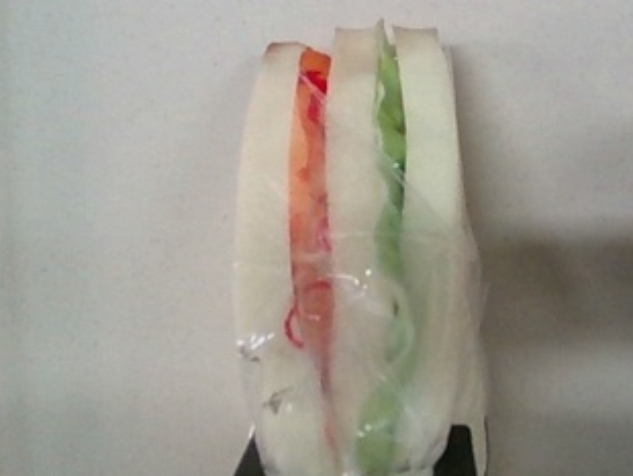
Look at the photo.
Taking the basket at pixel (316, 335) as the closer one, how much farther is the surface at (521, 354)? No basket visible.
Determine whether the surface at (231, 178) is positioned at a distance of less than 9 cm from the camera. No.
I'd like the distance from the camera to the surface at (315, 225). 15.6 cm.
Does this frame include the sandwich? Yes.
